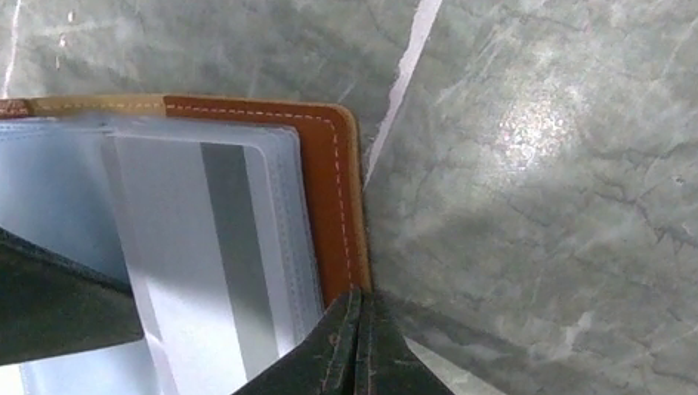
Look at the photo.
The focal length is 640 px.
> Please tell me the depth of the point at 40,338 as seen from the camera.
17.6 cm
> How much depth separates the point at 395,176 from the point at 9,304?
3.3 cm
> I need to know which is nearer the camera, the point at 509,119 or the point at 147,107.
The point at 509,119
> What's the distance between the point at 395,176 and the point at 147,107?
7.6 cm
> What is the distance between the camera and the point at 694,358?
10.7 cm
